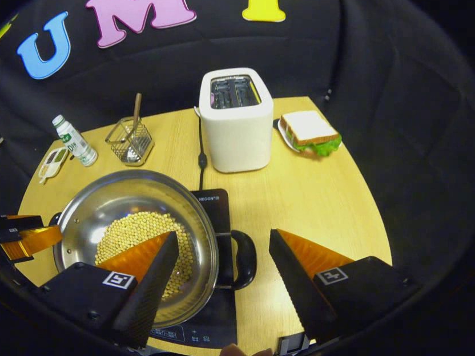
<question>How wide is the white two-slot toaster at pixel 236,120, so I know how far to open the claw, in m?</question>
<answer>0.109 m, roughly.</answer>
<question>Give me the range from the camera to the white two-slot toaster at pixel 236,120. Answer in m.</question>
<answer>I'd estimate 0.265 m.</answer>
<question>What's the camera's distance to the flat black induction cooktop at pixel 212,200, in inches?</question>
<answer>11.6 in, roughly.</answer>
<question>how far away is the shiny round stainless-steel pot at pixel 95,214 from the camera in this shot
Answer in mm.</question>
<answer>240 mm, roughly.</answer>
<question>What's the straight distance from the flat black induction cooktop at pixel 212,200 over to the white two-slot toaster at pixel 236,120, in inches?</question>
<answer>Around 5.9 in, point to point.</answer>
